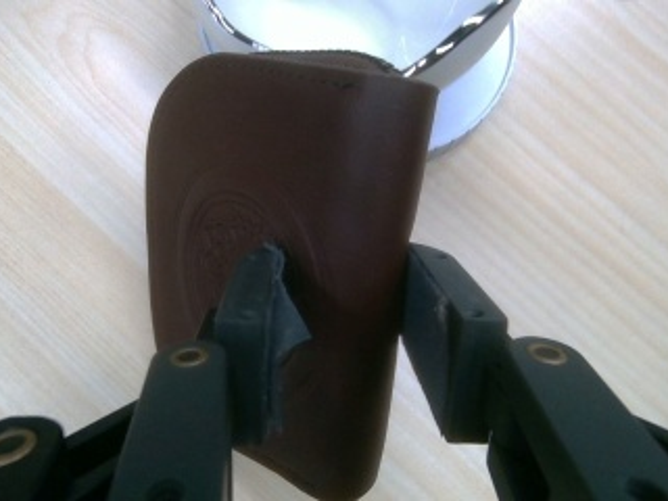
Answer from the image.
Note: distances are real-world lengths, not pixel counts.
Judging from the image, how far is the spot at pixel (332,241) from the spot at pixel (230,284)?
0.021 meters
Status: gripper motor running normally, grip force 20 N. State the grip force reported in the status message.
20 N
Checking: how far is the brown leather pouch at pixel (287,241) from my camera right now?
Maybe 0.092 meters.
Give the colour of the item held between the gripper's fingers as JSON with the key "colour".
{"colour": "brown"}
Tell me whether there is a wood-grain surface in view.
Yes, there is.
Would the spot at pixel (383,76) be more than 0.04 meters from the camera in this shot? Yes or no?
Yes.
What is the true 3D distance from the brown leather pouch at pixel (287,241) to the spot at pixel (383,76)?
Best guess: 0.036 meters.
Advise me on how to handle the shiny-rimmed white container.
Grip it gently by its sides and keep it upright so the rim doesn't get knocked.
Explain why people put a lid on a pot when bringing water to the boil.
A lid traps heat and steam, so the water boils sooner and uses less energy.
